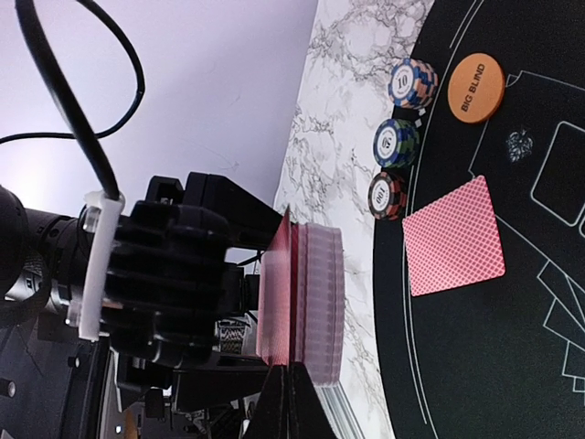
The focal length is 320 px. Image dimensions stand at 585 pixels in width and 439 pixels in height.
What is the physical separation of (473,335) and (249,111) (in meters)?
0.54

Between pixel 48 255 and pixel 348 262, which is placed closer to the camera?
pixel 48 255

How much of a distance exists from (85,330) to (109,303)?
11 millimetres

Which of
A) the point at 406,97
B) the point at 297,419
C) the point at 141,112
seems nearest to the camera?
the point at 297,419

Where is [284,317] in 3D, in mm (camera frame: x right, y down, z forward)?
(0, 39, 118)

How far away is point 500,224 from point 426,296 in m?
0.08

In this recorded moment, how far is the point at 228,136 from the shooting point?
60.9 cm

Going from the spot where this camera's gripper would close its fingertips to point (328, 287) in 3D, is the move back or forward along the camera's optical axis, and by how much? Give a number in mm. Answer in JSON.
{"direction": "forward", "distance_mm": 19}

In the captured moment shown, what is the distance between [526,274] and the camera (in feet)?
0.44

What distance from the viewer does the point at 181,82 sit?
1.749 ft

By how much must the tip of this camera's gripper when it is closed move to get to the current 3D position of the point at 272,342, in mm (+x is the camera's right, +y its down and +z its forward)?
(-7, 4, 39)

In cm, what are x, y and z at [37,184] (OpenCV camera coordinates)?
(-56.4, -7.5, 56.1)

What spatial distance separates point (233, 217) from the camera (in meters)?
0.14

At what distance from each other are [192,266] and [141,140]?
0.60 m

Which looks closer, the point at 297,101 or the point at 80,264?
the point at 80,264

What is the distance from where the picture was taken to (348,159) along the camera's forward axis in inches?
13.70

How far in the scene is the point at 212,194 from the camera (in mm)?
140

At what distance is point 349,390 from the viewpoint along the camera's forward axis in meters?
0.30

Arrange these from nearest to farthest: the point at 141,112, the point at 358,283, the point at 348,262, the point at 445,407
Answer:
the point at 445,407, the point at 358,283, the point at 348,262, the point at 141,112

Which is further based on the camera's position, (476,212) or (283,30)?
(283,30)

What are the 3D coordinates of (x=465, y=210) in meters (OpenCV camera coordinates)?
(0.117, -0.004, 0.181)

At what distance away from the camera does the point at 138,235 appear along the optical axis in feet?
0.21

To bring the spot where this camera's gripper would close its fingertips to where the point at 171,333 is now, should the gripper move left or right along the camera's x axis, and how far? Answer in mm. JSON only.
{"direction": "left", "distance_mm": 22}

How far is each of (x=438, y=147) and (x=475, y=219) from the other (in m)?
0.06

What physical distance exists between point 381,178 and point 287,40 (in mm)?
412

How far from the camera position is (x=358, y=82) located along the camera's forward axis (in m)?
0.33

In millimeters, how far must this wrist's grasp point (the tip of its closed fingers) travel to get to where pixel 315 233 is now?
53
